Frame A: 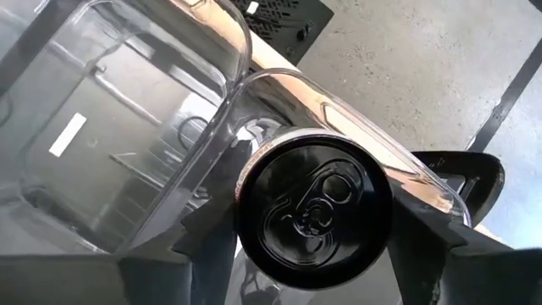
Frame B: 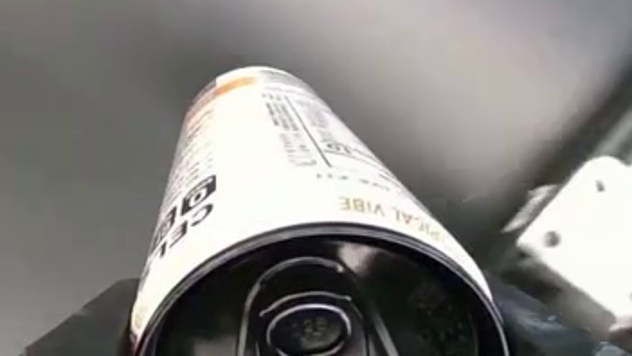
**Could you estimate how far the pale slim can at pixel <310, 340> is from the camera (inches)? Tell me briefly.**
Approximately 3.4 in.

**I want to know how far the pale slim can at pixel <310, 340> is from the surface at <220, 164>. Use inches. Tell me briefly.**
It comes to 1.6 in.

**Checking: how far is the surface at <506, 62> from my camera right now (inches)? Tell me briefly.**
It's roughly 11.6 in from the lens.

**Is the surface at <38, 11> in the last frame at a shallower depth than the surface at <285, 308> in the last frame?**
no

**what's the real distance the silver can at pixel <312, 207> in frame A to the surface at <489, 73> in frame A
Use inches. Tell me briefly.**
~61.3 in

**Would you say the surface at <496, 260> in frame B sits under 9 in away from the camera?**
no

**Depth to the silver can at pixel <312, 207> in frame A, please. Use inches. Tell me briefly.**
The depth is 3.7 in.

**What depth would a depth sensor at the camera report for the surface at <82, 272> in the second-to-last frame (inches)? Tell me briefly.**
Close to 1.4 in.

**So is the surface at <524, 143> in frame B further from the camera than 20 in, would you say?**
no

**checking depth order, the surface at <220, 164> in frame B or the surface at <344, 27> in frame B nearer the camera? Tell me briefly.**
The surface at <220, 164> in frame B sits closer.

